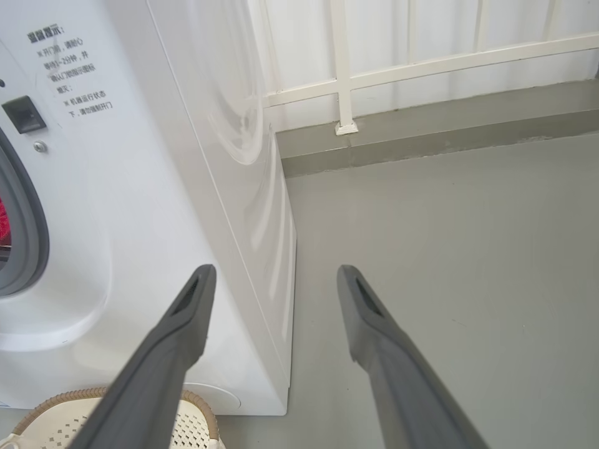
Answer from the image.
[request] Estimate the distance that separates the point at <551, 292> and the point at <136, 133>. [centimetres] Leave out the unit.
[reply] 66.0
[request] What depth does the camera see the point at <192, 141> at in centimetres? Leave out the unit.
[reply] 21.6
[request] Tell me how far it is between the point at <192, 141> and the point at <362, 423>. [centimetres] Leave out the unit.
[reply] 43.1
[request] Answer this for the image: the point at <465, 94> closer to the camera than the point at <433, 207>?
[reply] No
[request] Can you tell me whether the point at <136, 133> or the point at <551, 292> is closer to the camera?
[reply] point at <136, 133>
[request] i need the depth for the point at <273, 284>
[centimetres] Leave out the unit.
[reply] 43.2
